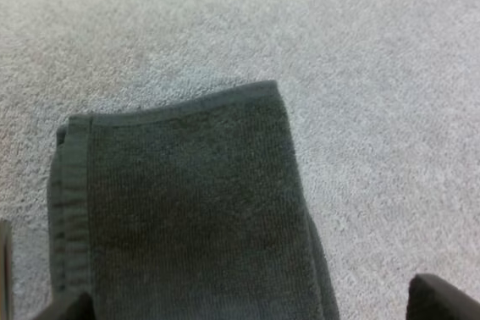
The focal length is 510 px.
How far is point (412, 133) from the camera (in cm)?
32.1
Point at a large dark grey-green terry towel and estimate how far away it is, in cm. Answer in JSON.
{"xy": [181, 222], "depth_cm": 28.7}
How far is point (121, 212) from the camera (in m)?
0.288
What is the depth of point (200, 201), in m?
0.287
